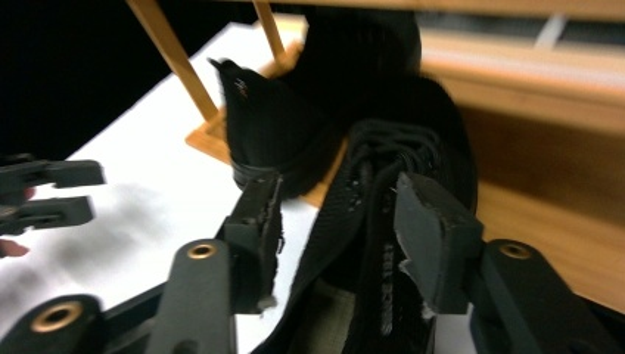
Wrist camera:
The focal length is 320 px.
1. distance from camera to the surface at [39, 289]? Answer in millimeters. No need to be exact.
304
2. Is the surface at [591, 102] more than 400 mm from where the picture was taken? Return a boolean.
false
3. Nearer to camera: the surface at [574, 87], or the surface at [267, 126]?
surface at [267, 126]
